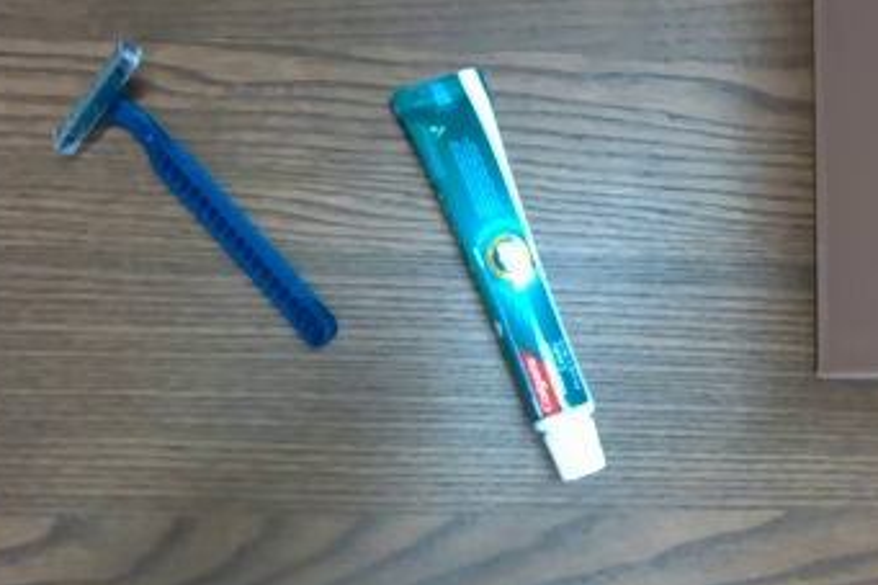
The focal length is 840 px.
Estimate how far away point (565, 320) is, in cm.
29.6
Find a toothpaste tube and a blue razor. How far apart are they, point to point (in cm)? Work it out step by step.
Toothpaste tube: at (444, 112), depth ≈ 28.5 cm
Blue razor: at (106, 104), depth ≈ 27.1 cm
Difference across the image ≈ 10.9 cm
Depth difference = 28.5 − 27.1 = 1.4 cm
Straight-line distance = √(difference across the image² + depth difference²) = √(10.9² + 1.4²) = 11.0 cm
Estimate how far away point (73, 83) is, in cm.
28.0
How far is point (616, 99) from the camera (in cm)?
30.1
